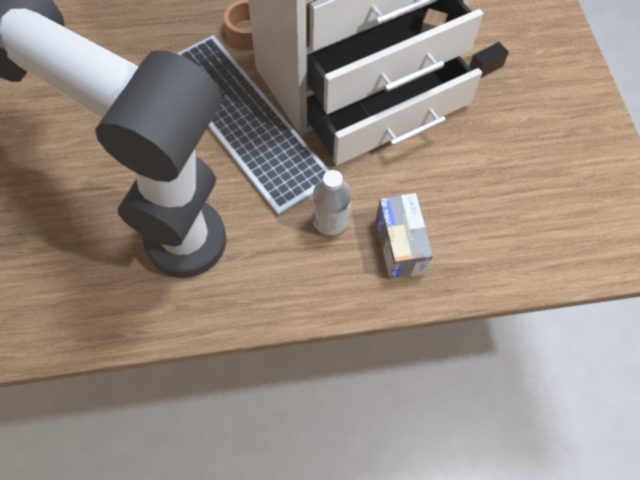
> What's the actual width across the bottle?
A. 6.0cm
B. 8.5cm
A
> How wide does the box at x=403, y=236 measure?
A. 12.7cm
B. 7.9cm
C. 4.9cm
D. 3.1cm
B
> Which one is less deep in the scene, the block at x=489, y=59 or the bottle?
A. the bottle
B. the block
A
